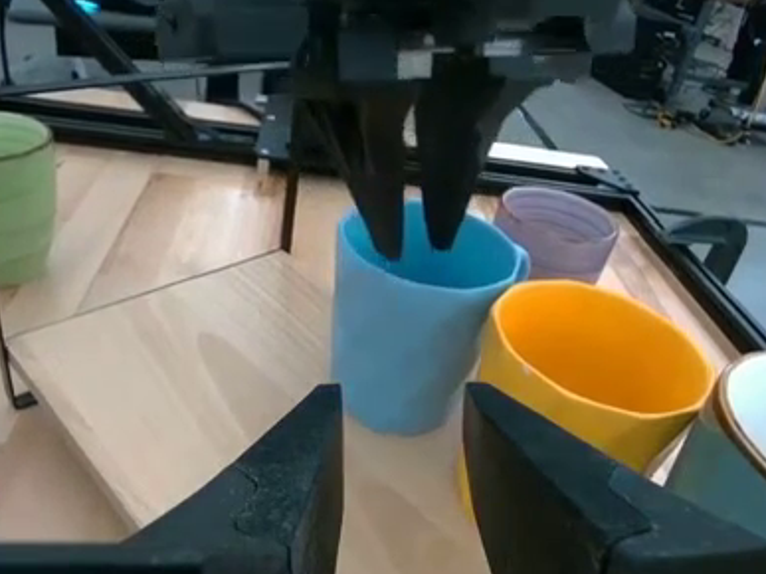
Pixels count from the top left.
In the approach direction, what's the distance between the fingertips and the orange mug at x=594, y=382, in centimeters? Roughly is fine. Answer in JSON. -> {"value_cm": 17}
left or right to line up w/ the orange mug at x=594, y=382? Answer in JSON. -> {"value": "right"}
